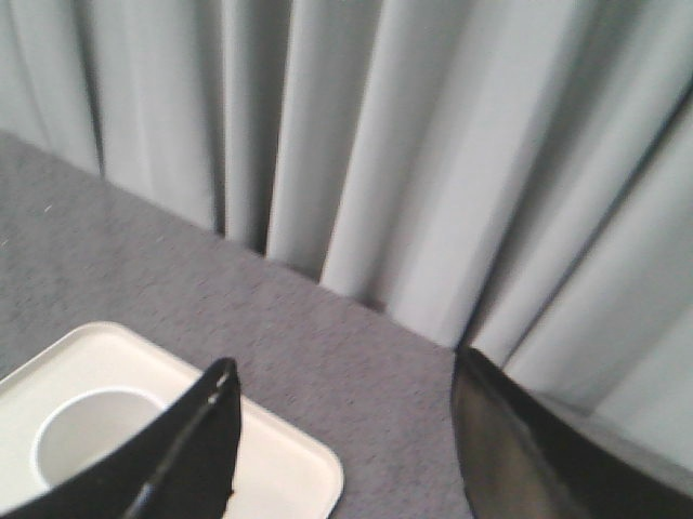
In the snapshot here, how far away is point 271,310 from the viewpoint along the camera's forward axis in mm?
622

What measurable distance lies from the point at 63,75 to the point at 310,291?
16.61 inches

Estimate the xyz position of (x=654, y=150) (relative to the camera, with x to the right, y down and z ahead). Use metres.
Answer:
(0.261, -0.081, 0.452)

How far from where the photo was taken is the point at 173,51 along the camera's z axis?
1.952 ft

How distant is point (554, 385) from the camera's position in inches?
23.78

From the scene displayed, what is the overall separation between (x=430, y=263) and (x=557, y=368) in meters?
0.18

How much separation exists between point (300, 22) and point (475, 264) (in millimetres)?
294

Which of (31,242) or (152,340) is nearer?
(152,340)

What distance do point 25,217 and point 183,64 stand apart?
280 millimetres

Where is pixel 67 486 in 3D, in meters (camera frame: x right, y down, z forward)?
(-0.035, 0.031, 0.069)

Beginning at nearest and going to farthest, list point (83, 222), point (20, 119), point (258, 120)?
1. point (258, 120)
2. point (83, 222)
3. point (20, 119)

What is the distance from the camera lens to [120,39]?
638mm

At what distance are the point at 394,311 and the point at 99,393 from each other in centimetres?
34.7

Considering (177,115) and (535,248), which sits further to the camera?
(177,115)

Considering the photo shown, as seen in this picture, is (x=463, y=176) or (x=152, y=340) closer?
(x=463, y=176)

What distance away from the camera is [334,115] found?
0.58 meters

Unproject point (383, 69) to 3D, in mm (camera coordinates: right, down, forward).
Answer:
(37, -161, 486)

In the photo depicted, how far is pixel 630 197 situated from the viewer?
465mm

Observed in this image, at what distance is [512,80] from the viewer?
451mm

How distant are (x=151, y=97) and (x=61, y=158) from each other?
0.23 meters

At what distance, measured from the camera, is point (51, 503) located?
0.212 feet

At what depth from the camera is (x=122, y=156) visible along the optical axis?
0.73 metres

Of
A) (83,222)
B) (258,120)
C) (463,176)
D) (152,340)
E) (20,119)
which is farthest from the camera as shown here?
(20,119)
